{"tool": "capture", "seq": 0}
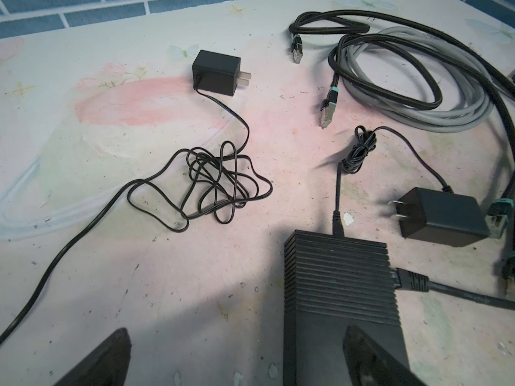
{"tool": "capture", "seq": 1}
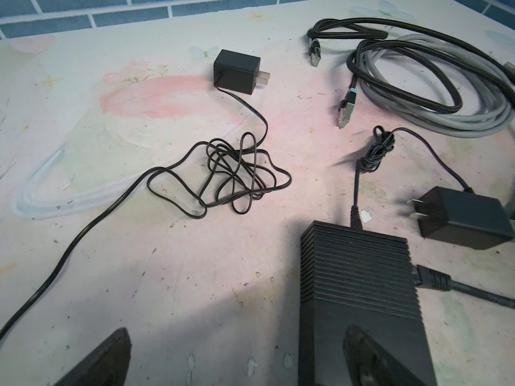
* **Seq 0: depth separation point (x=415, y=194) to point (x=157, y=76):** 3.0 inches
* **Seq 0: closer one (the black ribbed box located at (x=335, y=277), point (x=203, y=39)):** the black ribbed box located at (x=335, y=277)
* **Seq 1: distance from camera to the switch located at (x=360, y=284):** 5.5 inches
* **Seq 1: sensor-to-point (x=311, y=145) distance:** 9.5 inches
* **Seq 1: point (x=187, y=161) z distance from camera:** 8.2 inches
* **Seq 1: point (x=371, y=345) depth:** 3.0 inches
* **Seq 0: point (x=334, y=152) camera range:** 9.5 inches
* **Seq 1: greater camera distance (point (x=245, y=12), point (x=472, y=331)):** point (x=245, y=12)
